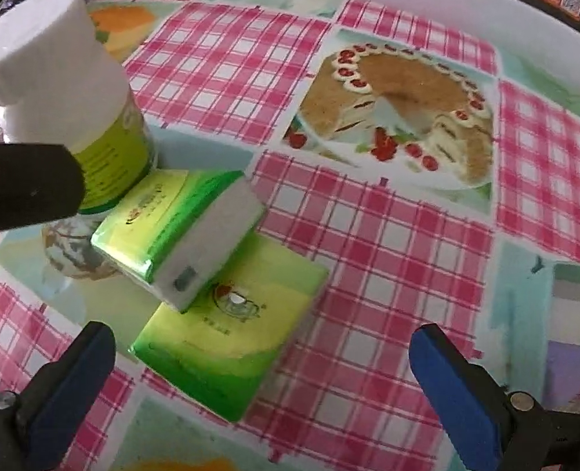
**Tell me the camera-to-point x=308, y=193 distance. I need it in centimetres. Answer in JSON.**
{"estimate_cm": 16.3}

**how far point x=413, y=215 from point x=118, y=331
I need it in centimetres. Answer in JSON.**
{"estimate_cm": 13.9}

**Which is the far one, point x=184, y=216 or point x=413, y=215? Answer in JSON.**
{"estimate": "point x=413, y=215"}

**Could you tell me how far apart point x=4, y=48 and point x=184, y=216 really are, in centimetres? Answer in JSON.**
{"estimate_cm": 8.2}

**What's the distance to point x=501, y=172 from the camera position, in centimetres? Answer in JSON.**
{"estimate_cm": 16.9}

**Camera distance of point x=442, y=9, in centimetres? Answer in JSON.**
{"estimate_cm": 24.9}

